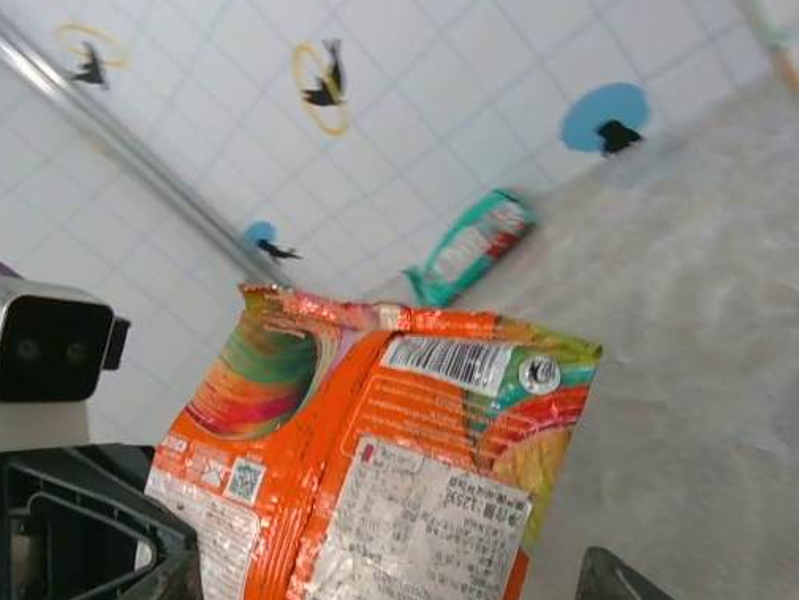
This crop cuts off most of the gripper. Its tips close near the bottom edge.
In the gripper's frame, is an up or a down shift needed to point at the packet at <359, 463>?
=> down
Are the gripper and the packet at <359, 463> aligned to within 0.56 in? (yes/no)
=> no
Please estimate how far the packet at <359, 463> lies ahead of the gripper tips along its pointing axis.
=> about 6.9 cm
